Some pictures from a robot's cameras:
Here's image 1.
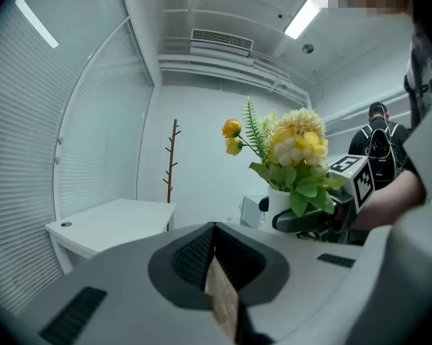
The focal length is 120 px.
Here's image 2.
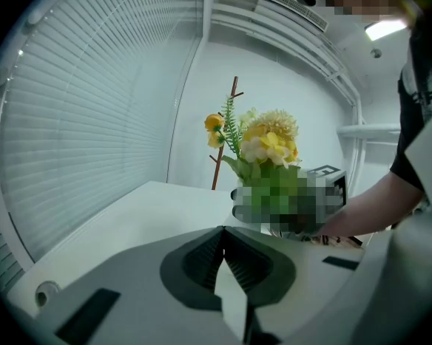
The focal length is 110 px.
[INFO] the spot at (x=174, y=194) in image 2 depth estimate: 56cm
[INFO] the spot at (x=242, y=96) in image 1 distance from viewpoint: 183cm
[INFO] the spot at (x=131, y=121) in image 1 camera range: 105cm
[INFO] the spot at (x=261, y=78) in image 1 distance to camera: 156cm
